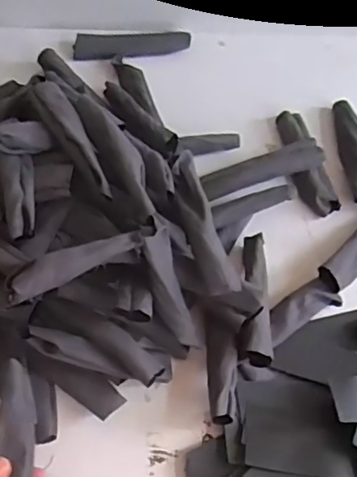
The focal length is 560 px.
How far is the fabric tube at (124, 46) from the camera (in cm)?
74.0
